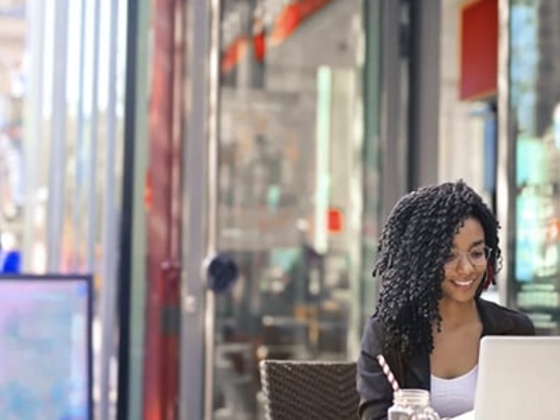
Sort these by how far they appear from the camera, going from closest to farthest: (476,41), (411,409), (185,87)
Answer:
1. (411,409)
2. (185,87)
3. (476,41)

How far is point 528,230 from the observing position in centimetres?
464

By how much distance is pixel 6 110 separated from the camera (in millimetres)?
48775

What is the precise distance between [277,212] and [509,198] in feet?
4.72

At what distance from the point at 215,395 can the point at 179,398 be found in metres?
0.16

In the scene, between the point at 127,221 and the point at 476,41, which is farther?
the point at 476,41

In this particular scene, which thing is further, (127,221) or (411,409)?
(127,221)

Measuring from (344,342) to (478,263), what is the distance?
10.3 ft

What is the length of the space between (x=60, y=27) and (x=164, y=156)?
1008mm

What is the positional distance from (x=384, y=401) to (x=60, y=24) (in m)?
3.88

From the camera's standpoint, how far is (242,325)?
5704 millimetres

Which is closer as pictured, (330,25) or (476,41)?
(330,25)

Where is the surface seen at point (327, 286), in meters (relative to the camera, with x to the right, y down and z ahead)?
(0.23, 0.37, 5.96)

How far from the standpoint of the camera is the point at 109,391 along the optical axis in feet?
18.6

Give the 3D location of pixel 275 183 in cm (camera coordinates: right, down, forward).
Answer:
(-2, -12, 586)

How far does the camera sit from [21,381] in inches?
213

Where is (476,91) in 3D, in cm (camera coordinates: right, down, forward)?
(124, -75, 782)

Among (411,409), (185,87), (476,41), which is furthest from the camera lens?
(476,41)

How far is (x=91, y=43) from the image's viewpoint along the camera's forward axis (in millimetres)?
6002

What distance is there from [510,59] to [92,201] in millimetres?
2268

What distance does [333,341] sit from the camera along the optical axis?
5.97 meters

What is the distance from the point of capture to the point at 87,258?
6.17 meters

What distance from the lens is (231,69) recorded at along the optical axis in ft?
18.6
